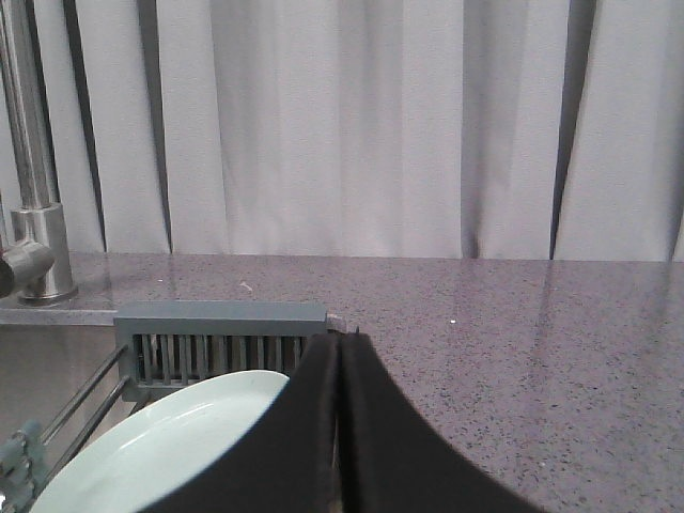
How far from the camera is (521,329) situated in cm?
46.5

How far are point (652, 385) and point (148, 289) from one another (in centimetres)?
46.0

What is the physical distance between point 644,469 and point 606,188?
38.8 cm

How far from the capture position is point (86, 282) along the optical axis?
1.877 ft

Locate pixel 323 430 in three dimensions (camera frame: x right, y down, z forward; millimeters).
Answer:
(-2, 28, 78)

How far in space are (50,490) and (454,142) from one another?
50.0 cm

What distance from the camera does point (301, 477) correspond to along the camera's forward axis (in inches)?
2.55

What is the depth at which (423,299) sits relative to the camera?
53.1 cm

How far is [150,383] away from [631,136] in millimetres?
564

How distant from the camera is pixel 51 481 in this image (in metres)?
0.35

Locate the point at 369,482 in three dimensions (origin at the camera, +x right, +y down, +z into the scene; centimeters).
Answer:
(0.4, 2.9, 6.4)

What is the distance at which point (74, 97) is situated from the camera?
2.033 feet

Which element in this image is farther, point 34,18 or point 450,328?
point 34,18

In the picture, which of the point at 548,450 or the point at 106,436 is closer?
the point at 548,450

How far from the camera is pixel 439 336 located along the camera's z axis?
455mm

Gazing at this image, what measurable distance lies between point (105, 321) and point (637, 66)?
1.968 ft

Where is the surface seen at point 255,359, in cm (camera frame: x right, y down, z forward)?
(-7.9, 11.4, 50.0)

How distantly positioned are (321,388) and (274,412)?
10 mm

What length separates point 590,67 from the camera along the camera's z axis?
0.56 metres

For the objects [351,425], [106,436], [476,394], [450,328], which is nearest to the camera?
[351,425]

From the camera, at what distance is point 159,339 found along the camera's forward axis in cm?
49.5

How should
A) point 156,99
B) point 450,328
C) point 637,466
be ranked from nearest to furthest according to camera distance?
1. point 637,466
2. point 450,328
3. point 156,99

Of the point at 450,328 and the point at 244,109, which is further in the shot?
the point at 244,109
